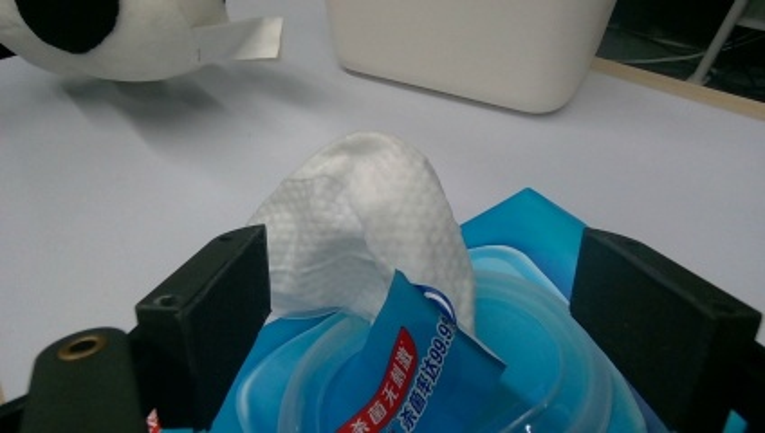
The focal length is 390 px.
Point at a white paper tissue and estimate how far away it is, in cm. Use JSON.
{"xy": [358, 217], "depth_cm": 11.5}
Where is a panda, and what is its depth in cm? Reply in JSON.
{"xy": [110, 40], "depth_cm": 27.9}
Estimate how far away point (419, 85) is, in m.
0.376
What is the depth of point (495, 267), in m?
0.156
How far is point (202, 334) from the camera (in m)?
0.065
